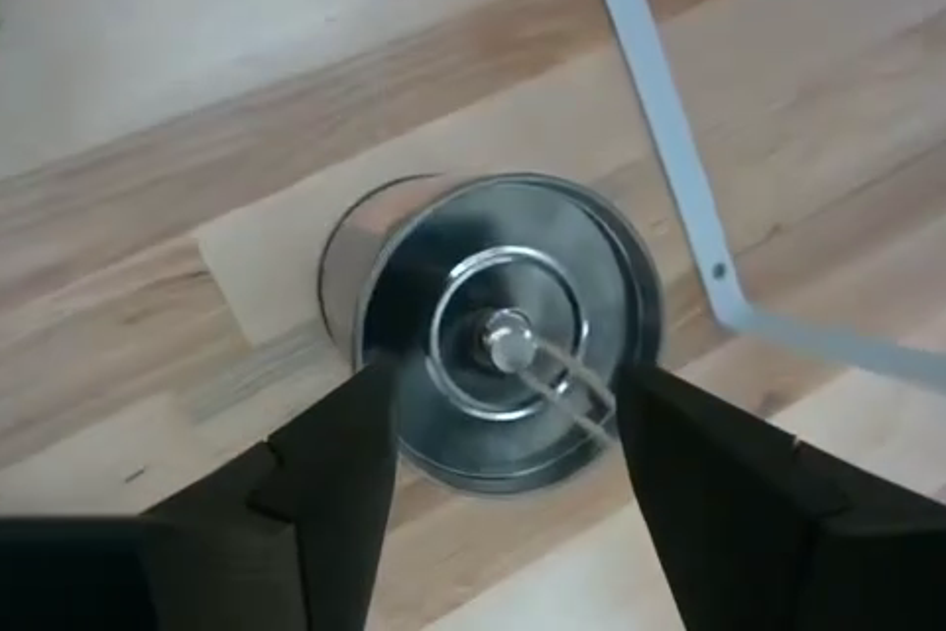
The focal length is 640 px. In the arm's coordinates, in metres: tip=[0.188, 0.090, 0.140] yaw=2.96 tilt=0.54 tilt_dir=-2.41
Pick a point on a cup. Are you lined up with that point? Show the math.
Cup: at (498, 325)
Going straight down, the gripper lands at: (445, 378)
Offset right in the image ≈ 0.010 m
Offset up in the image ≈ 0.012 m
Image right, in the arm's axes = (cos(yaw), sin(yaw)) = (cos(2.96), sin(2.96)) = (-0.984, 0.181)
Image up, in the arm's axes = (-sin(yaw), cos(yaw)) = (-0.181, -0.984)
Move = offset right × image right + offset up × image up = 0.010 × (-0.984, 0.181) + 0.012 × (-0.181, -0.984) = (-0.012, -0.010) m
Goal = tip + move = (0.188, 0.090) + (-0.012, -0.010) = (0.176, 0.080) m
Distance to move = √((-0.012)² + (-0.010)²) = 0.016 m
Lined up (within 0.02 m)? 0.016 < 0.02, so yes
